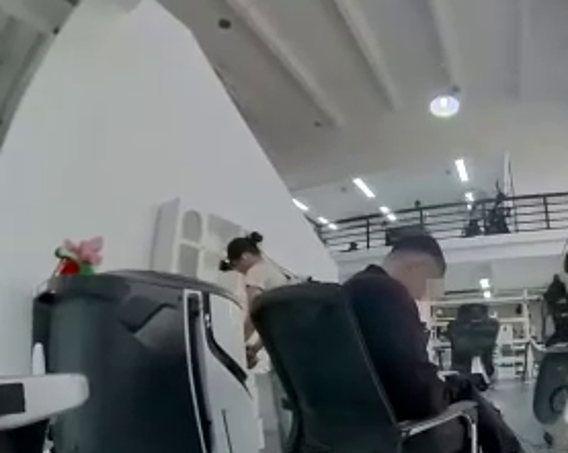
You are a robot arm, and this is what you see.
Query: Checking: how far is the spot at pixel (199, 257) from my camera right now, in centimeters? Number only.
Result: 271.6
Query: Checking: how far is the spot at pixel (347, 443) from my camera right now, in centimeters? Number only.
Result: 65.7
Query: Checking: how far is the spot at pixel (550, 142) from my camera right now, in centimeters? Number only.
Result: 500.7
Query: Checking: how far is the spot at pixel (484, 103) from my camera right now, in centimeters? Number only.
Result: 585.3
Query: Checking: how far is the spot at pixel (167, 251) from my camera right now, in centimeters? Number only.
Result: 259.2
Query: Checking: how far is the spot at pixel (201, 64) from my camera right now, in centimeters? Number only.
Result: 332.7
